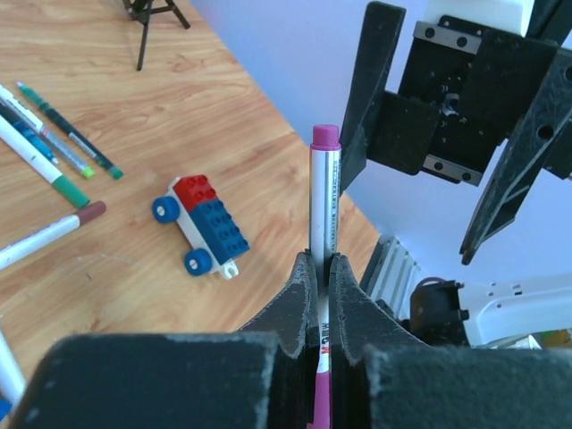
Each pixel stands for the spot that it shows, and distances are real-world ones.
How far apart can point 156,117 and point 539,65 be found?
419 mm

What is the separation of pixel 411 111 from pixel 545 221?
57.0 cm

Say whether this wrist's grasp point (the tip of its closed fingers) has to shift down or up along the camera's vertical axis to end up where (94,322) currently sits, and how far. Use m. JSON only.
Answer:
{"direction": "down", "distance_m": 0.066}

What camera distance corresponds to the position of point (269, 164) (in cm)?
61.0

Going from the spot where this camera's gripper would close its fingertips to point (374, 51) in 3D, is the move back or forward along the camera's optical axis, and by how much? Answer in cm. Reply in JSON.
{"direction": "forward", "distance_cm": 7.4}

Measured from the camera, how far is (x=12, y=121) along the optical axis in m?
0.356

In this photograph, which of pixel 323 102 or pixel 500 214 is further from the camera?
pixel 323 102

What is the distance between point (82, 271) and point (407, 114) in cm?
28.4

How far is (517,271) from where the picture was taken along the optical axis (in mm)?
706

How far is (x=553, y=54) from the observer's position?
0.193 meters

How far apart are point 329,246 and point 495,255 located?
702 millimetres

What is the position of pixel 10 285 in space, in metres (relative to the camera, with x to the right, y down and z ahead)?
(-0.196, 0.051, 0.297)

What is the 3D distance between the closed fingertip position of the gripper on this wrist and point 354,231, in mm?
547

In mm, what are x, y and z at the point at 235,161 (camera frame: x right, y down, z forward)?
(-69, -75, 556)

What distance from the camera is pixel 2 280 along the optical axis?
0.969 ft

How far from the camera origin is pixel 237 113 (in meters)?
0.625

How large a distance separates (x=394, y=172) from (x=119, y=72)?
486 millimetres

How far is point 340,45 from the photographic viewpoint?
2.233 ft

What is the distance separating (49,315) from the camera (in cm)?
30.2

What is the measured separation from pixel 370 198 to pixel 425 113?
54.5 cm

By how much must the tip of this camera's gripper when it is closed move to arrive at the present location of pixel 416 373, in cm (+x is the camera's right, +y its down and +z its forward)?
(-0.4, -0.5, -11.7)

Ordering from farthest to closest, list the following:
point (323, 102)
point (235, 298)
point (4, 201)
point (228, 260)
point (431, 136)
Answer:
point (323, 102) > point (235, 298) > point (228, 260) > point (4, 201) > point (431, 136)

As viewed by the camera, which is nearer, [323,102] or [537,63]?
[537,63]

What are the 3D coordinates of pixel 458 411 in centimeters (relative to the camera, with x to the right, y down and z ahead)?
(1.4, 1.6, 2.9)

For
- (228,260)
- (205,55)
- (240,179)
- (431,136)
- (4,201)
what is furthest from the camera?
(205,55)

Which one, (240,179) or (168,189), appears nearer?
(168,189)

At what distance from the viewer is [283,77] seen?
0.746 metres
